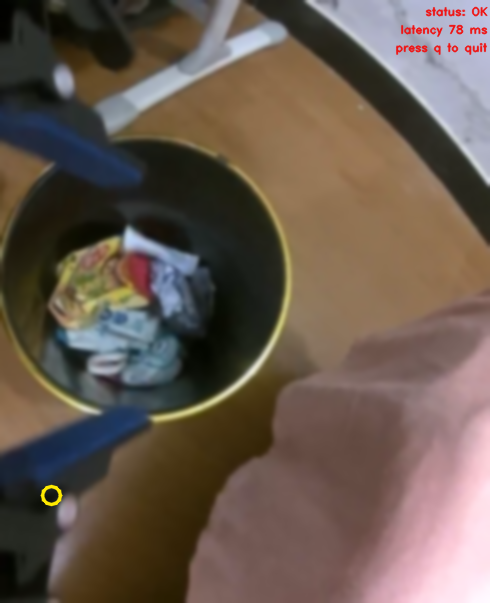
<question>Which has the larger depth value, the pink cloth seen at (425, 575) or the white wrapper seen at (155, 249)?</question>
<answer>the white wrapper</answer>
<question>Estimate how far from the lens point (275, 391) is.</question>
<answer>about 559 millimeters</answer>
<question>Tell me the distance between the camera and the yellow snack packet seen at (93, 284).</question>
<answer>about 445 millimeters</answer>
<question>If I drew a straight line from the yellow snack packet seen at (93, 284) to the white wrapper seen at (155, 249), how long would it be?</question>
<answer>about 89 millimeters</answer>
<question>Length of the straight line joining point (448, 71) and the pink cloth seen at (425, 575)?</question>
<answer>about 823 millimeters</answer>
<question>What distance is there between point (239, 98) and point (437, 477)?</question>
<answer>about 683 millimeters</answer>
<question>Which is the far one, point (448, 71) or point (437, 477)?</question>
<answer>point (448, 71)</answer>
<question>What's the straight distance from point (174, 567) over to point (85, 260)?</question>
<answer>about 448 millimeters</answer>
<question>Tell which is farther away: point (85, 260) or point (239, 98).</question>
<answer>point (239, 98)</answer>
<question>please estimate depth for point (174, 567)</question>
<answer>about 454 millimeters</answer>
